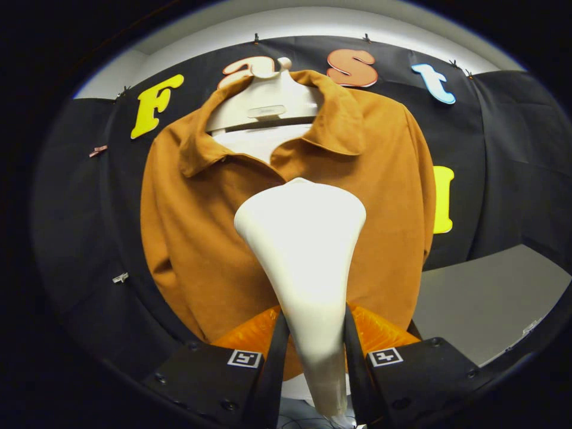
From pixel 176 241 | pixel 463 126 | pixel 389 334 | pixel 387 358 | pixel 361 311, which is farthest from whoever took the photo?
pixel 463 126

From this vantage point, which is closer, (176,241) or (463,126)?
(176,241)

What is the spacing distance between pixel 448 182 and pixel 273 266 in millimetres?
843

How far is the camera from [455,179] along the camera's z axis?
58.6cm

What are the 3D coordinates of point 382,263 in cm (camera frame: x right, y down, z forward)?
(11.7, 6.8, 21.1)

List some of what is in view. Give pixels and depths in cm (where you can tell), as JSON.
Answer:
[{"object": "garment steamer", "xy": [302, 250], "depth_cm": 11.4}, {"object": "pale hanger", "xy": [264, 101]}]

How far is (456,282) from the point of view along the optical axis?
0.25m

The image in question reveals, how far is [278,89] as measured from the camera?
0.21 m

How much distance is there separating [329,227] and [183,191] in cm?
19.8

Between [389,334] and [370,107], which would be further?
[370,107]

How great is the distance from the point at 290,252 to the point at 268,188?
11.4cm

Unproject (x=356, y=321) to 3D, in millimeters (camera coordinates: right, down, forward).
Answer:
(42, 77, 99)

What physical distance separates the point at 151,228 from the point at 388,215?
0.32m

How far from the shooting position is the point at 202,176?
0.22 m

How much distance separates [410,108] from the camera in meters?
0.53

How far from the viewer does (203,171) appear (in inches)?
8.56

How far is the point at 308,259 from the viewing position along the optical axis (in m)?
0.11

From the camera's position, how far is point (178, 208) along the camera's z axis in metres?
0.23
